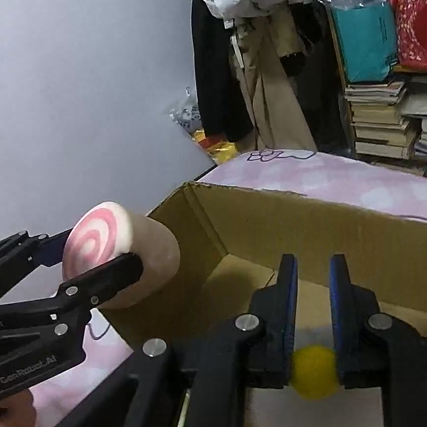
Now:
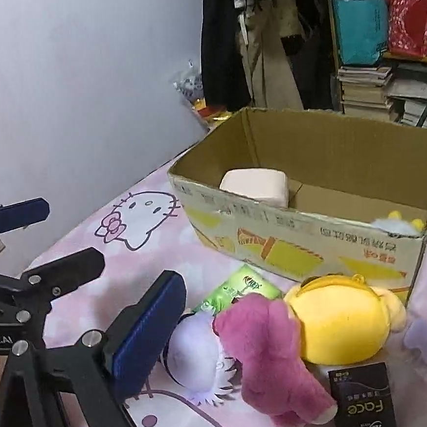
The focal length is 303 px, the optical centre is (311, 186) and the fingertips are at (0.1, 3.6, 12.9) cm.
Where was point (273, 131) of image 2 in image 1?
[232, 215]
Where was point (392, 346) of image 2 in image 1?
out of view
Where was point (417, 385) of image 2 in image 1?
out of view
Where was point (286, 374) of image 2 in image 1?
out of view
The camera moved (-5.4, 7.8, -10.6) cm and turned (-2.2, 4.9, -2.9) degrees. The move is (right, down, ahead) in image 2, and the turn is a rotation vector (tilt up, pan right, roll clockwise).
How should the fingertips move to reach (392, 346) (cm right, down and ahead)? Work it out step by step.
Match in image 1: out of view, so can't triangulate
Estimated depth ≈ 22.5 cm
Right of the camera ≈ 6.9 cm
Down from the camera ≈ 13.6 cm
From the fingertips = (right, down, depth) - fingertips = (6.9, 13.6, 22.5) - (0.1, 3.6, 12.9) = (6.8, 10.0, 9.6) cm
Is that point where the fingertips would close? no
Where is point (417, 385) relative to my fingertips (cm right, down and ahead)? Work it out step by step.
Match in image 1: out of view, so can't triangulate
Estimated depth ≈ 19.8 cm
Right of the camera ≈ 8.7 cm
Down from the camera ≈ 16.3 cm
From the fingertips = (right, down, depth) - fingertips = (8.7, 16.3, 19.8) - (0.1, 3.6, 12.9) = (8.6, 12.7, 6.9) cm
Is that point where the fingertips would close? no
